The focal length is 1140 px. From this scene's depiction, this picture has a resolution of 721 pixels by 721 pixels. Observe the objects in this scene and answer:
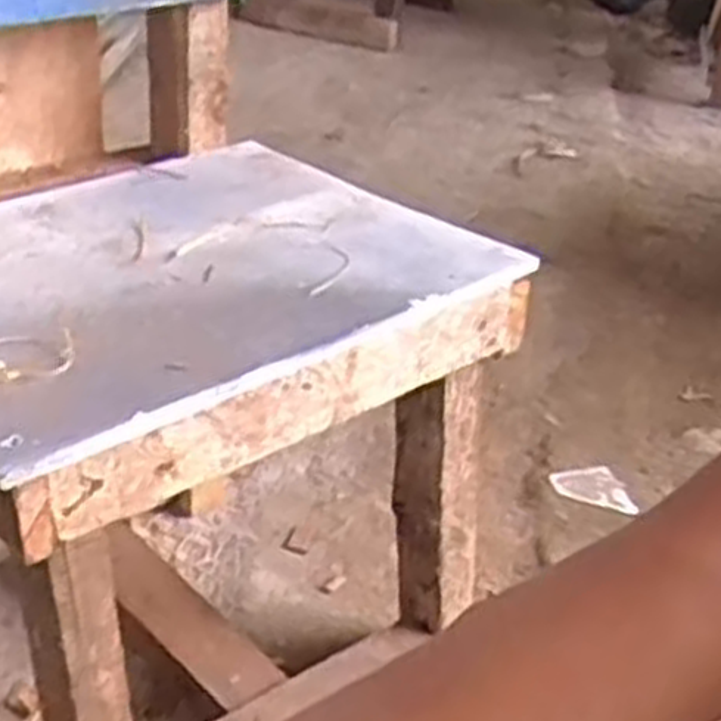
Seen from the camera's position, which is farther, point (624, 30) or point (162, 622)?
point (624, 30)

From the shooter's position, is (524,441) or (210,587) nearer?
(210,587)

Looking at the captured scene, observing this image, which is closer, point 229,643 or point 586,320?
point 229,643

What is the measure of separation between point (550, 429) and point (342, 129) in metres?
0.830

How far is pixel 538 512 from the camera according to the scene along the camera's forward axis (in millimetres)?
1177

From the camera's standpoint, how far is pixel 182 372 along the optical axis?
66.6 cm

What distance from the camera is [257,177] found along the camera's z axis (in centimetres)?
94.1

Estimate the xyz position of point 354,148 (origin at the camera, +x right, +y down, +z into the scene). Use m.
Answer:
(-0.010, -0.346, 1.861)

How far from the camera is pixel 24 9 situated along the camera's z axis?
808 millimetres

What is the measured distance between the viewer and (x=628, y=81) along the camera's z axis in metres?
2.198

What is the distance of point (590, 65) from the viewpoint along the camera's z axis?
7.218 ft

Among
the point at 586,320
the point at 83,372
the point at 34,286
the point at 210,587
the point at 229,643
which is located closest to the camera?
the point at 83,372

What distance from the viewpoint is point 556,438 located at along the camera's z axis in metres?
1.282

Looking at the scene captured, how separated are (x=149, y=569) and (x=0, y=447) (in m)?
0.415

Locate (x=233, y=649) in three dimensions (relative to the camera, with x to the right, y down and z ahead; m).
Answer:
(-0.103, 0.235, 0.922)

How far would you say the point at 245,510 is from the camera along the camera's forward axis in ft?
3.801

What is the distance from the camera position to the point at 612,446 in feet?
4.234

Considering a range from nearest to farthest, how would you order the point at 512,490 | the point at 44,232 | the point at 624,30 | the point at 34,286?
the point at 34,286 → the point at 44,232 → the point at 512,490 → the point at 624,30

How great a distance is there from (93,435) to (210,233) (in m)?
0.263

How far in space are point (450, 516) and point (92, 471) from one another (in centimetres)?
34.9

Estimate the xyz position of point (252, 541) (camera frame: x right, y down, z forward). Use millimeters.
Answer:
(-106, 179, 1121)

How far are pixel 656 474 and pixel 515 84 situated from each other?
1.050m

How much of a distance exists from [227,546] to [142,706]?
201 millimetres
